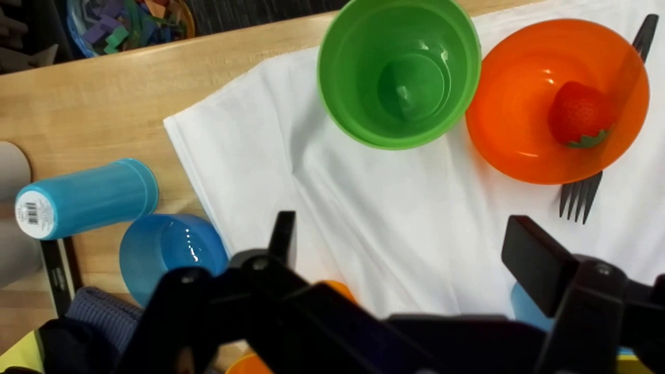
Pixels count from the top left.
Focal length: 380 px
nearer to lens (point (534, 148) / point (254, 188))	Point (534, 148)
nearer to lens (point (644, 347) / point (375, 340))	Point (375, 340)
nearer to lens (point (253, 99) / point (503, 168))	Point (503, 168)
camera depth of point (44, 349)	458 millimeters
